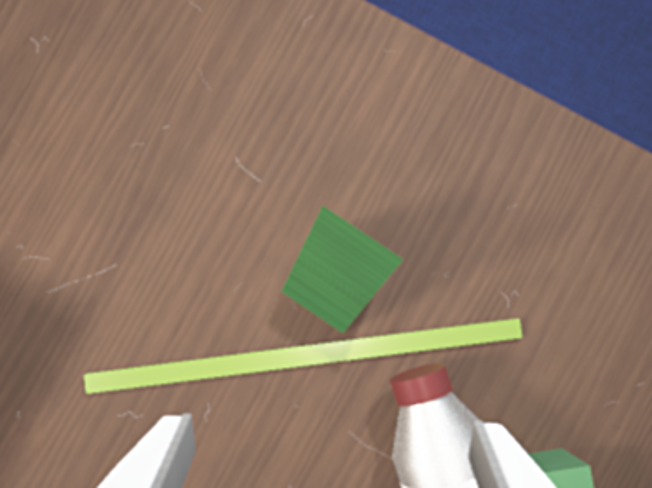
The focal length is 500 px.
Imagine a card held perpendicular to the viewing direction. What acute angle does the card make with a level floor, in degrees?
7
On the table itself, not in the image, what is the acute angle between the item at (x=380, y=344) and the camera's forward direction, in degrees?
85
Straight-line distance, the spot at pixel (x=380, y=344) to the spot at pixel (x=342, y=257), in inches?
2.7
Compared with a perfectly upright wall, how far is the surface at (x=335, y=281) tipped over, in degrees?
32
